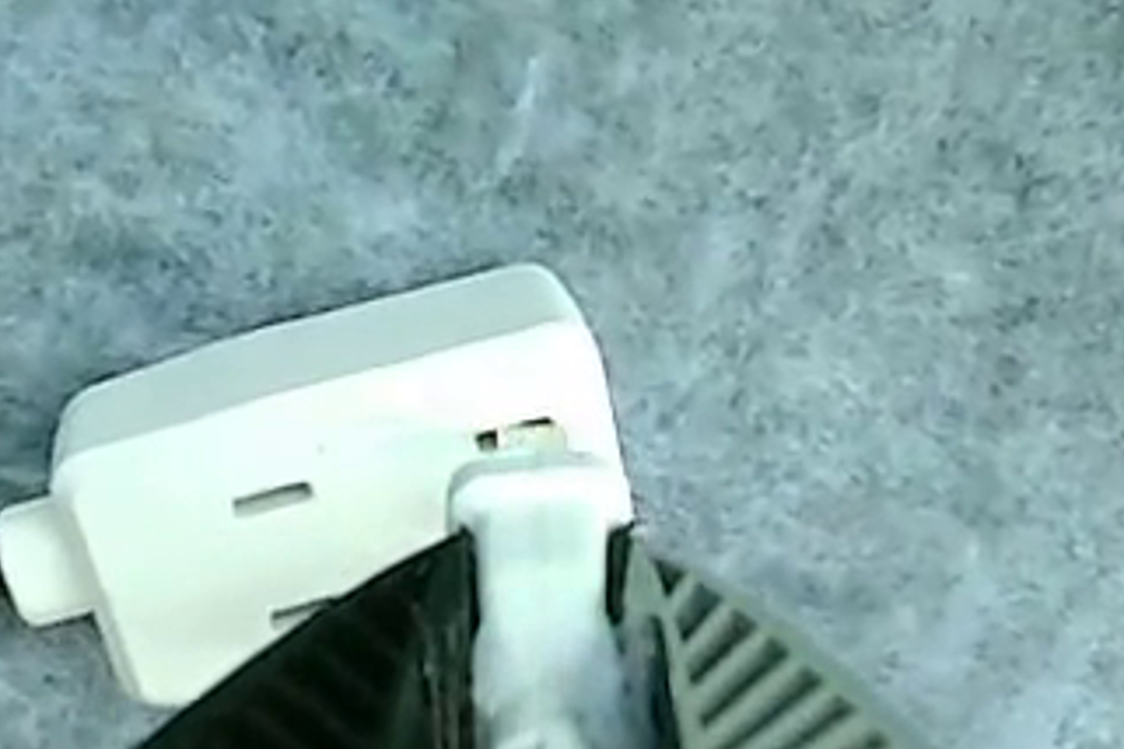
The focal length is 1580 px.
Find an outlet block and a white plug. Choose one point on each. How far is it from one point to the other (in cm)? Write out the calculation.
Outlet block: pixel (295, 470), depth ≈ 13.9 cm
White plug: pixel (537, 694), depth ≈ 12.2 cm
Gap across the image ≈ 2.7 cm
Depth gap = 13.9 − 12.2 = 1.7 cm
Distance = √(gap across the image² + depth gap²) = √(2.7² + 1.7²) = 3.2 cm
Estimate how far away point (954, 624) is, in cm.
17.5
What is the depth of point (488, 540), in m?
0.13
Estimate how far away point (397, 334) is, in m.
0.14
